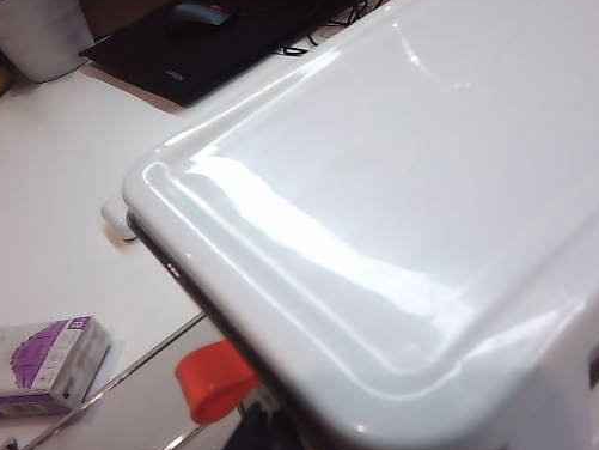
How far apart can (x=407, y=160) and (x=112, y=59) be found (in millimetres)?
719

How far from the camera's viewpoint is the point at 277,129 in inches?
6.05

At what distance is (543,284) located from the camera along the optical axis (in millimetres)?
85

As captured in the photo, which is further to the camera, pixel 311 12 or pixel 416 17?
pixel 311 12

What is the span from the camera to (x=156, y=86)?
64.1cm

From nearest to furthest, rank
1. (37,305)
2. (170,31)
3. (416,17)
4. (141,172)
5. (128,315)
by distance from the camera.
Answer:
(141,172), (416,17), (128,315), (37,305), (170,31)

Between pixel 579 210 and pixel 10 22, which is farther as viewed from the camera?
pixel 10 22

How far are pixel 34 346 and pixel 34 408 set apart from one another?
0.035m

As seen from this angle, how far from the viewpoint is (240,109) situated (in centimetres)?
17.0

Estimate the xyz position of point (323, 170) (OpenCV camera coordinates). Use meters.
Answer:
(0.006, -0.013, 0.131)

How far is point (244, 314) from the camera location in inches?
4.08

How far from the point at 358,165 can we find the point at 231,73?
52.4cm

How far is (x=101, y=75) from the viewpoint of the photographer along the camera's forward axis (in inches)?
31.25

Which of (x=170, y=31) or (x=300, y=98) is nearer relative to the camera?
(x=300, y=98)

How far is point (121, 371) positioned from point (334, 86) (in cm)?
24.4

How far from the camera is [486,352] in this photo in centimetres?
8.0

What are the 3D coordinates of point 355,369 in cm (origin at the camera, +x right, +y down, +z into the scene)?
(0.9, 2.3, 8.6)

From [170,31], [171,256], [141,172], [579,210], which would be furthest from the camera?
[170,31]

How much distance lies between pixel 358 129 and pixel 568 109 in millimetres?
49

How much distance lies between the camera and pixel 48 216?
51.8cm

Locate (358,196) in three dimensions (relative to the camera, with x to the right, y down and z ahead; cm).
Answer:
(1.3, -0.6, 11.9)

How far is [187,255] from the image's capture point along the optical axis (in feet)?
0.405

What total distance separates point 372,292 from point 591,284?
0.115 ft
